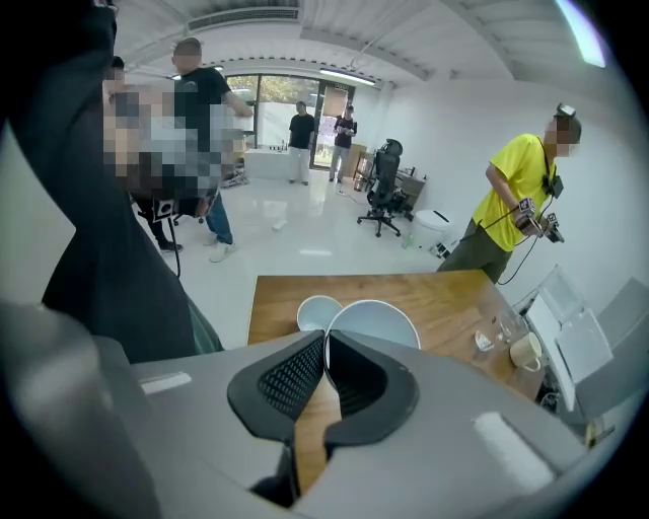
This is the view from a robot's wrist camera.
the spot at pixel (x=441, y=355) range from camera - 0.27 metres.
depth reading for the spot at pixel (x=404, y=146) - 2.70 metres.
pixel of the standing cup - (x=316, y=313)
